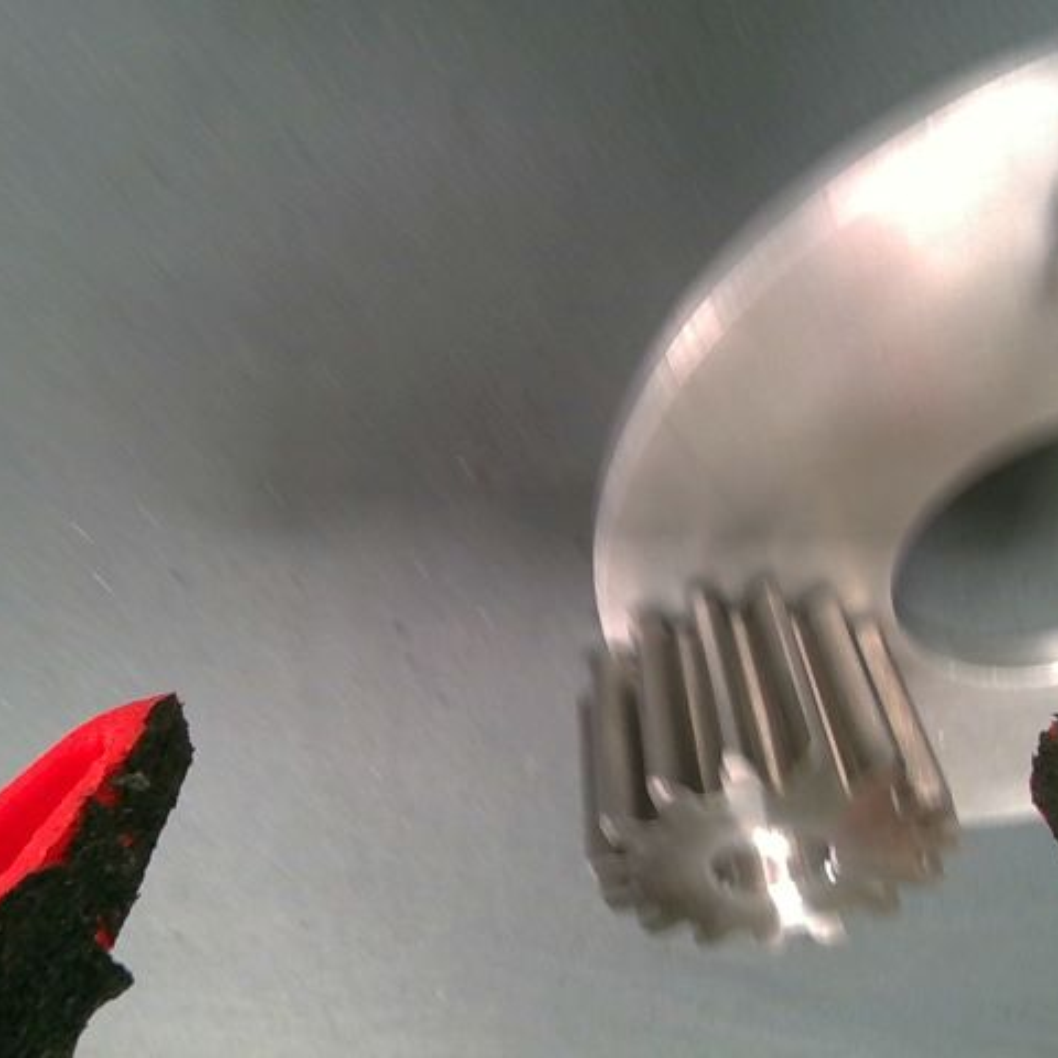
(1) Ignore everything else; how wide is the smaller gear located at x=768, y=787, in cm? No need to be exact. Answer in JSON.
Solution: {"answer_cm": 4}
